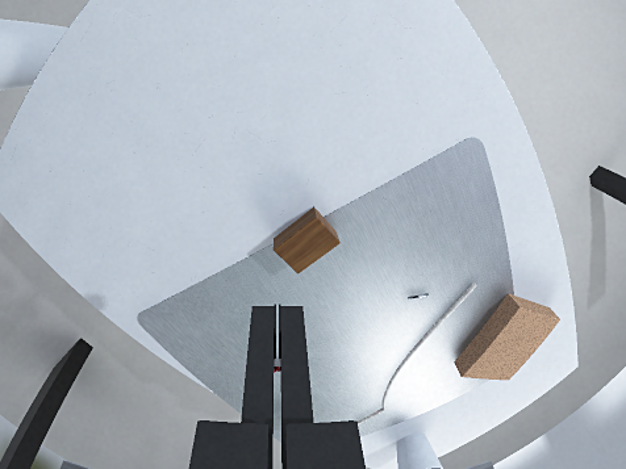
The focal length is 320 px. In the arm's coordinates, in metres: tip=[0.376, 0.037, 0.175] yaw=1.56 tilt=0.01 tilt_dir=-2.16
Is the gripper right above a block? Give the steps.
Block: pixel (305, 241)
Where the gripper would land: (279, 184)
Gap right in the picture ≈ 0.023 m
Gap up in the picture ≈ -0.043 m
Picture right, in the arm's axes = (cos(yaw), sin(yaw)) = (cos(1.56), sin(1.56)) = (0.011, 1.000)
Picture up, in the arm's axes = (-sin(yaw), cos(yaw)) = (-1.000, 0.011)
Move = gap right × picture right + gap up × picture up = 0.023 × (0.011, 1.000) + (-0.043) × (-1.000, 0.011) = (0.043, 0.023) m
Target = tip + move = (0.376, 0.037) + (0.043, 0.023) = (0.419, 0.060) m
Distance to move = √(0.043² + 0.023²) = 0.049 m
Lined up (within 0.02 m)? 0.049 ≥ 0.02, so no
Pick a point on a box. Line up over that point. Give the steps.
Box: pixel (506, 339)
Where the gripper would land: (279, 184)
Gap right in the picture ≈ 0.303 m
Gap up in the picture ≈ -0.190 m
Picture right, in the arm's axes = (cos(yaw), sin(yaw)) = (cos(1.56), sin(1.56)) = (0.011, 1.000)
Picture up, in the arm's axes = (-sin(yaw), cos(yaw)) = (-1.000, 0.011)
Move = gap right × picture right + gap up × picture up = 0.303 × (0.011, 1.000) + (-0.190) × (-1.000, 0.011) = (0.193, 0.301) m
Target = tip + move = (0.376, 0.037) + (0.193, 0.301) = (0.569, 0.338) m
Distance to move = √(0.193² + 0.301²) = 0.358 m
Lined up before the move (within 0.02 m)? 0.358 ≥ 0.02, so no
